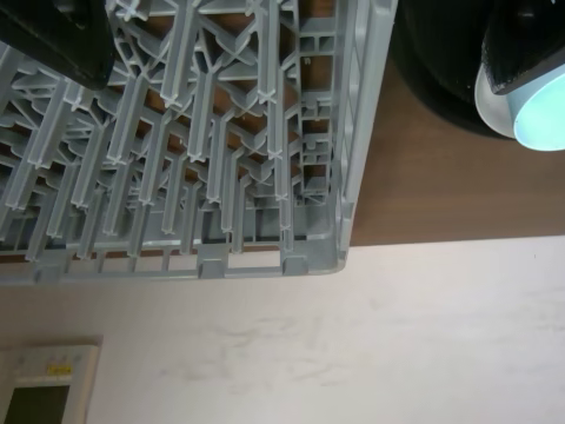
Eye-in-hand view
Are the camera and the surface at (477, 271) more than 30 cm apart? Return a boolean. True
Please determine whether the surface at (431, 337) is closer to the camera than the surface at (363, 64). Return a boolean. False
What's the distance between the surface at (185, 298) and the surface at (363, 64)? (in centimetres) Around 52.1 cm.
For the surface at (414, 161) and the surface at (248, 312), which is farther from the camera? The surface at (248, 312).
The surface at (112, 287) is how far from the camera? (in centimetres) Around 64.7 cm.
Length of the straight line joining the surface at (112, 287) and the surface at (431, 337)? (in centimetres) Around 51.3 cm.
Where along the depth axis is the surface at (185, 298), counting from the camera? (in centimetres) Around 62.4 cm.
